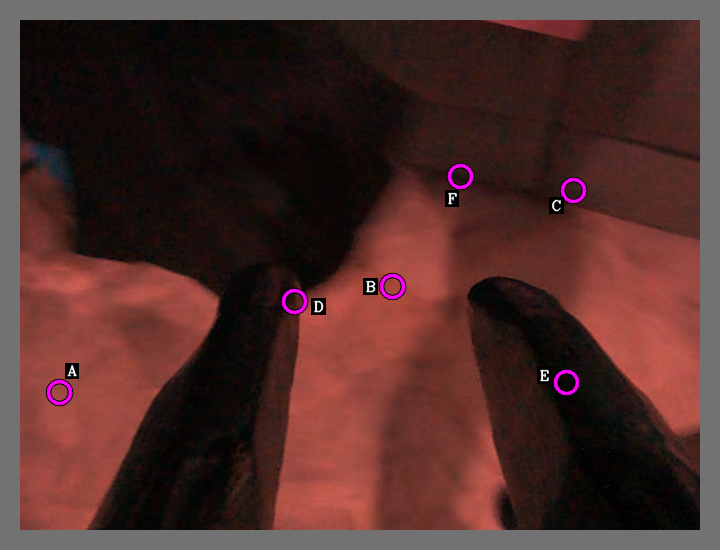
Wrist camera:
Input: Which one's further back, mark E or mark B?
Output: mark B
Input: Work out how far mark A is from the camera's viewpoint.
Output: 32.8 in
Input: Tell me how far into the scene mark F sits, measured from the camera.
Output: 36.4 in
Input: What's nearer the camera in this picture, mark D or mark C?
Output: mark D
